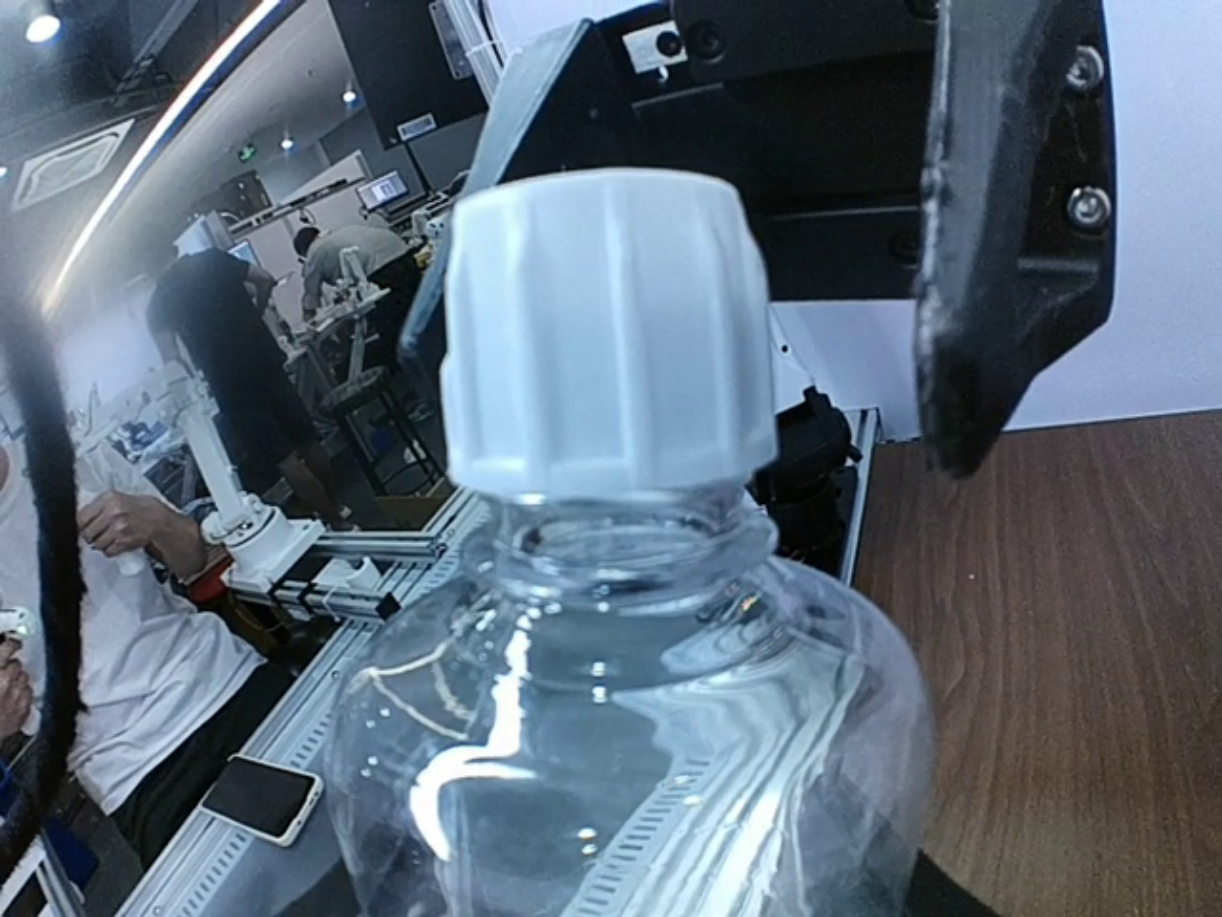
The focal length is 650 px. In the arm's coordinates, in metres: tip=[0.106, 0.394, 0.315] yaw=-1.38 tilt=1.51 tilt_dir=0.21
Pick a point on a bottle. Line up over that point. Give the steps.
Bottle: pixel (642, 717)
Where the gripper would land: below the picture
Gap right in the picture ~ 0.014 m
Gap up in the picture ~ -0.015 m (measured parallel to the ground, though from here the point appears above the landing spot)
Picture right, in the arm's axes = (cos(yaw), sin(yaw)) = (cos(-1.38), sin(-1.38)) = (0.190, -0.982)
Picture up, in the arm's axes = (-sin(yaw), cos(yaw)) = (0.982, 0.190)
Move = gap right * picture right + gap up * picture up = 0.014 * (0.190, -0.982) + (-0.015) * (0.982, 0.190) = (-0.012, -0.017) m
Target = tip + move = (0.106, 0.394) + (-0.012, -0.017) = (0.094, 0.377) m
Distance to move = sqrt((-0.012)**2 + (-0.017)**2) = 0.021 m
Lined up already (within 0.02 m)? 0.021 >= 0.02, so no
